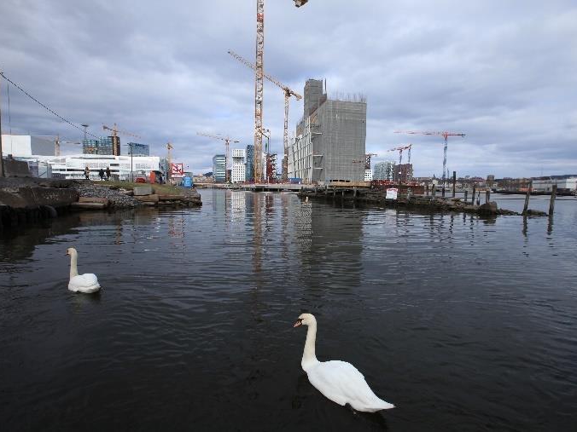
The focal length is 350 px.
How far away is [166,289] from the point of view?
11.2m

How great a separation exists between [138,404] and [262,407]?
1985 millimetres

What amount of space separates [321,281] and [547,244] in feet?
59.0

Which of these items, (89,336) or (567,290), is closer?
(89,336)

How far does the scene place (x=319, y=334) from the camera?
813cm

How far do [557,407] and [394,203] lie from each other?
190 feet

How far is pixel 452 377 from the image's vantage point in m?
6.41

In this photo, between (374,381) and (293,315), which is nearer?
(374,381)

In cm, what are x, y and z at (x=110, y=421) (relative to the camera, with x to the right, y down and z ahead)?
(-265, 306, 522)

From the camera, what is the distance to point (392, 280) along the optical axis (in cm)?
1251

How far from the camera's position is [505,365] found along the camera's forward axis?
271 inches

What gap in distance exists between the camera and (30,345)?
7312 mm

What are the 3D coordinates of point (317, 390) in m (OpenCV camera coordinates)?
(0.51, 2.99, 5.92)

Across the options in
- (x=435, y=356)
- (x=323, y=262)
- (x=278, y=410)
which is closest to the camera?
(x=278, y=410)

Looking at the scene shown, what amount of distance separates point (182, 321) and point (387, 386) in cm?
509

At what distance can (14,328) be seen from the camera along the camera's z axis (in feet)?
26.5

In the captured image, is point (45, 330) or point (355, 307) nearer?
point (45, 330)

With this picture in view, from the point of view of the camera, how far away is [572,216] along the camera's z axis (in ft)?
156

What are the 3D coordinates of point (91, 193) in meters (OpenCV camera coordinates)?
(-22.80, -2.55, 40.72)

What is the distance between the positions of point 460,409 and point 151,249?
15.4 m

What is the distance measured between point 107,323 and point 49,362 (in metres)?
1.80

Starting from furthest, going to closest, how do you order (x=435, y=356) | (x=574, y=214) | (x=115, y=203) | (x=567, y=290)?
(x=574, y=214) > (x=115, y=203) > (x=567, y=290) > (x=435, y=356)

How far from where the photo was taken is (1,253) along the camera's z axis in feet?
52.5
